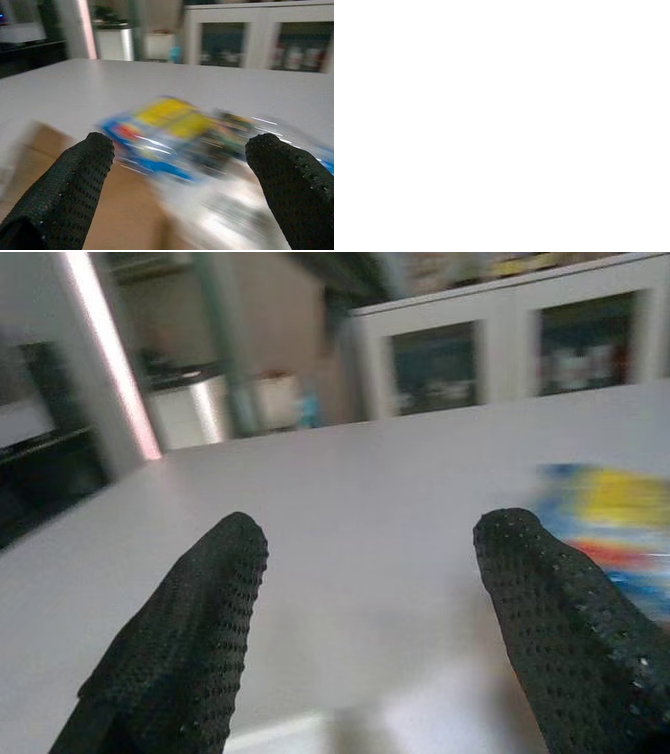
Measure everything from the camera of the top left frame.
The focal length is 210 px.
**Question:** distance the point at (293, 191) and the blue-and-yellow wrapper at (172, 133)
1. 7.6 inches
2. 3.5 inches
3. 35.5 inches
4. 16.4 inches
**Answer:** 1. 7.6 inches

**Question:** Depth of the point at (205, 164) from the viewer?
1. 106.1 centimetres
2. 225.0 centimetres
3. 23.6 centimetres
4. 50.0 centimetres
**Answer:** 3. 23.6 centimetres

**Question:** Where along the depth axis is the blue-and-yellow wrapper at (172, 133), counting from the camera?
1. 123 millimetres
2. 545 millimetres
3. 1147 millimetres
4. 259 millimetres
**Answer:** 4. 259 millimetres

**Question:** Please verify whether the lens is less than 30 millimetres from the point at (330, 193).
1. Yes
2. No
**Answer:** 2. No

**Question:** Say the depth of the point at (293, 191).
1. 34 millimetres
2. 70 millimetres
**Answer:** 2. 70 millimetres

